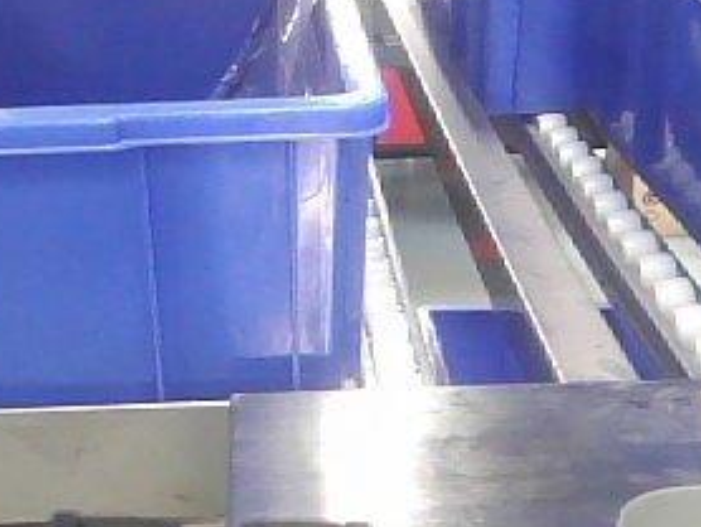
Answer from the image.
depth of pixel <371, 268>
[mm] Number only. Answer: 692
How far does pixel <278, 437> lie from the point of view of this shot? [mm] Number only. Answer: 529
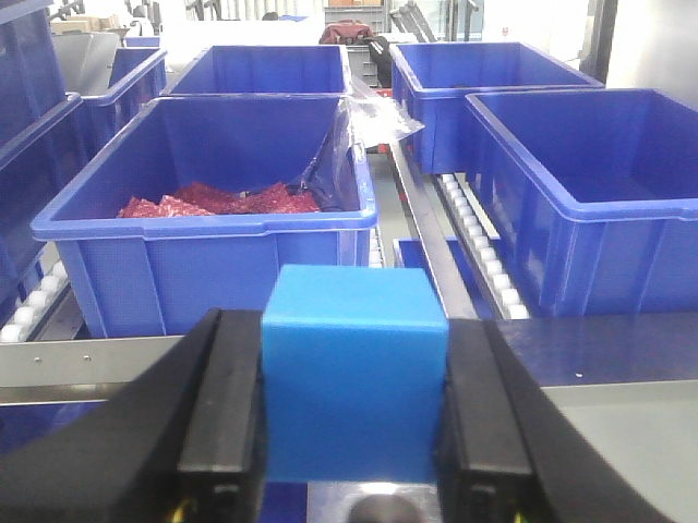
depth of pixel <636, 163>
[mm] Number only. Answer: 946
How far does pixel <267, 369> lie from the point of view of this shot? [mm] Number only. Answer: 98
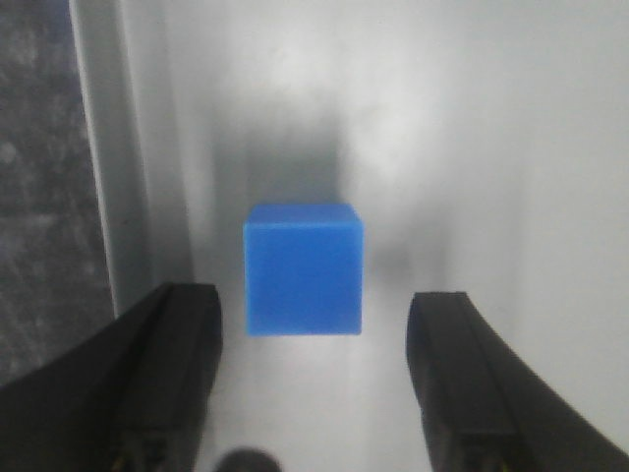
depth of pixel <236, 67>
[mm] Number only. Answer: 160
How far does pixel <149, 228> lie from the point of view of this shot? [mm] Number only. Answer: 173
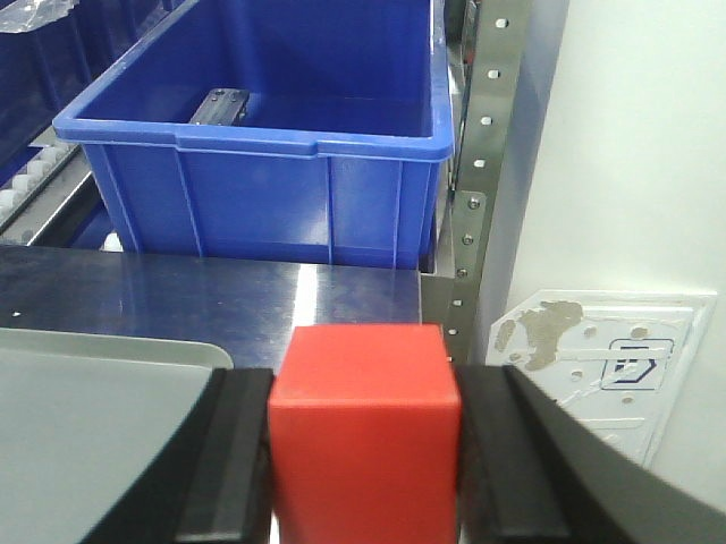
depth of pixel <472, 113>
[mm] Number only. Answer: 633
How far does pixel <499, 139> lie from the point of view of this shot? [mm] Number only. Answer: 644
